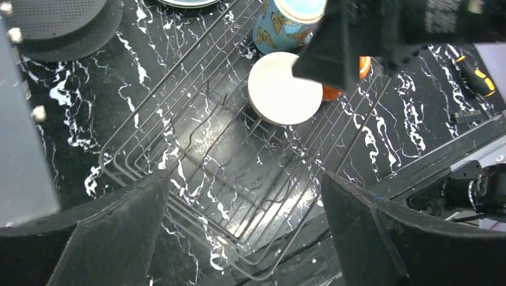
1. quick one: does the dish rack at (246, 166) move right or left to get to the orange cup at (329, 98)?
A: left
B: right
B
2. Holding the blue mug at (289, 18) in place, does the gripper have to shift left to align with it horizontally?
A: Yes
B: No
B
